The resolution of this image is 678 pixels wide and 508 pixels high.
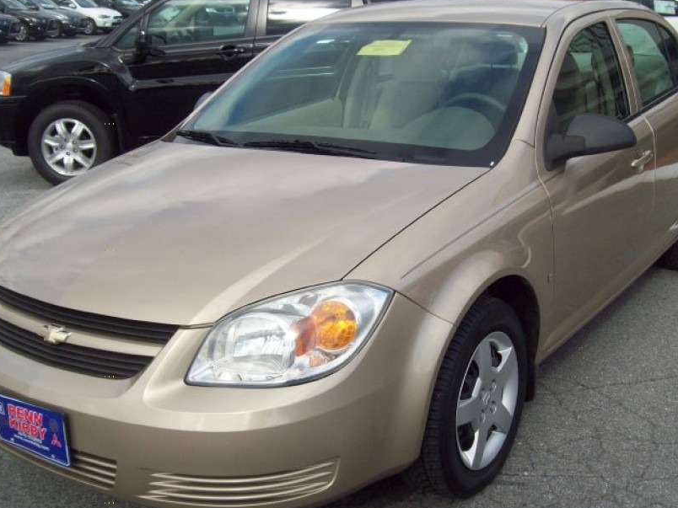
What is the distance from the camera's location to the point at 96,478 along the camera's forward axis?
2.61 meters

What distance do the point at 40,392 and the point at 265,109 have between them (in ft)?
5.91

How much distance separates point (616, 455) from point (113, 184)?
2143 mm

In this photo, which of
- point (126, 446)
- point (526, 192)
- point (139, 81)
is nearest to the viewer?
point (126, 446)

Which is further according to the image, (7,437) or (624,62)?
(624,62)

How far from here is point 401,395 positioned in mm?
2615

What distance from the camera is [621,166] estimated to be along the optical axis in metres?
3.96

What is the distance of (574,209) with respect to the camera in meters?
3.53

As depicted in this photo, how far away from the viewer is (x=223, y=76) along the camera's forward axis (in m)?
8.16

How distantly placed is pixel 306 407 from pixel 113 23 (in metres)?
41.2

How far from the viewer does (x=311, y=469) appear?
2516 millimetres

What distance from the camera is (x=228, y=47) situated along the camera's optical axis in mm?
8173

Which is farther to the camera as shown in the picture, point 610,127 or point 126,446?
point 610,127

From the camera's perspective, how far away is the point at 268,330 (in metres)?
2.54

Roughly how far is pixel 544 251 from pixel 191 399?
4.84ft

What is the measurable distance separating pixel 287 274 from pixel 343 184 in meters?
0.64

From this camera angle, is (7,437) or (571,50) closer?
(7,437)

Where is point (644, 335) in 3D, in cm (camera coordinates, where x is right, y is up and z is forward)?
(155, -41, 454)

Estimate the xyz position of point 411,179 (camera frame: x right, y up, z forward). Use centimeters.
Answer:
(26, 26, 318)

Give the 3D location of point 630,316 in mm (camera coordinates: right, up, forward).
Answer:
(1560, -334, 4817)

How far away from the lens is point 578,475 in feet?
10.5

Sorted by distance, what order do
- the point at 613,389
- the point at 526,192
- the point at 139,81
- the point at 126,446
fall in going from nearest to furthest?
the point at 126,446
the point at 526,192
the point at 613,389
the point at 139,81

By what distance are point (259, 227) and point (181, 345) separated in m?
0.55
